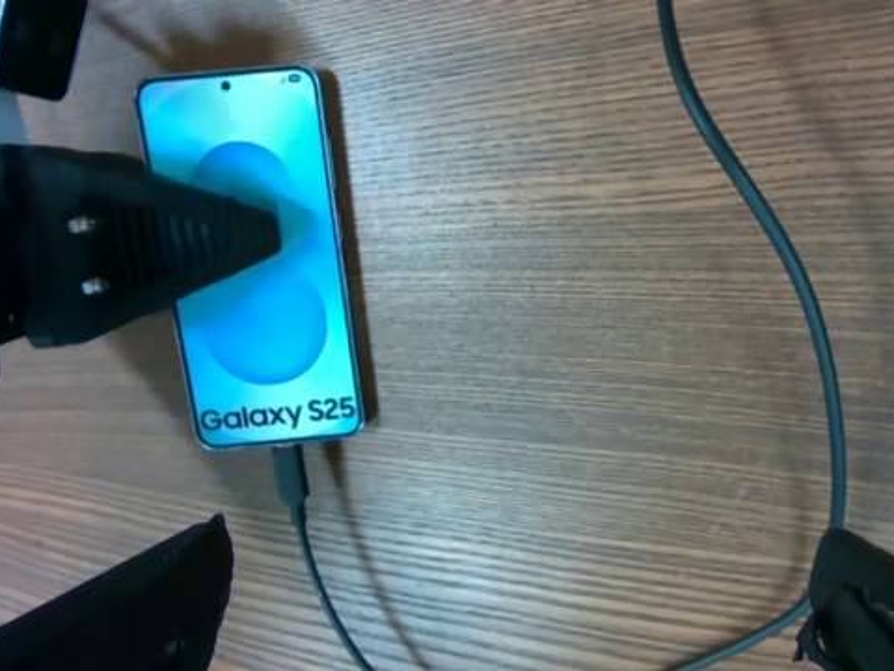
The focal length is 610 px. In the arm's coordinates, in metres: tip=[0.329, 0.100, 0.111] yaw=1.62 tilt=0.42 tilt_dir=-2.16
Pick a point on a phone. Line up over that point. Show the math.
Phone: pixel (231, 123)
Going straight down, the gripper lands at: (643, 376)
Error right in the picture ≈ -0.155 m
Error up in the picture ≈ 0.089 m
Picture right, in the arm's axes = (cos(yaw), sin(yaw)) = (cos(1.62), sin(1.62)) = (-0.049, 0.999)
Picture up, in the arm's axes = (-sin(yaw), cos(yaw)) = (-0.999, -0.049)
Move = error right * picture right + error up * picture up = -0.155 * (-0.049, 0.999) + 0.089 * (-0.999, -0.049) = (-0.081, -0.159) m
Target = tip + move = (0.329, 0.100) + (-0.081, -0.159) = (0.248, -0.059) m
Length of the move = sqrt((-0.081)^2 + (-0.159)^2) = 0.178 m
Lined up before the move (within 0.02 m)? 0.178 >= 0.02, so no
